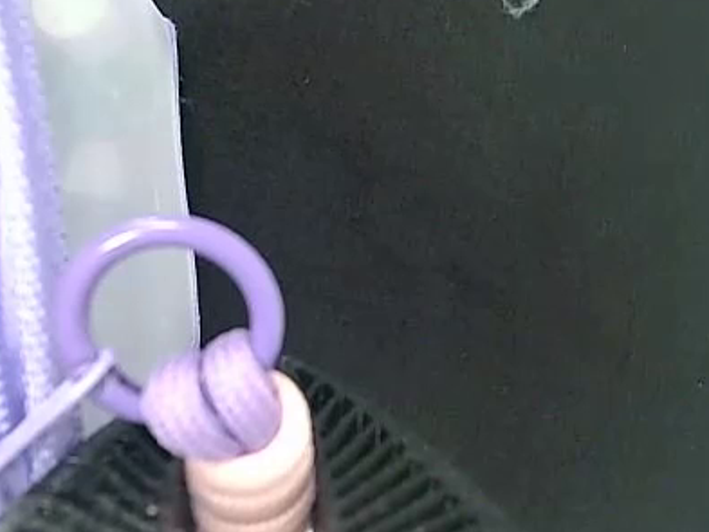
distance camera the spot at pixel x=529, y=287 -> 13.7 in
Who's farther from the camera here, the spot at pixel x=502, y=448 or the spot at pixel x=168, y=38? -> the spot at pixel x=502, y=448
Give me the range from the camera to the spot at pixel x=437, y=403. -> 13.2 in
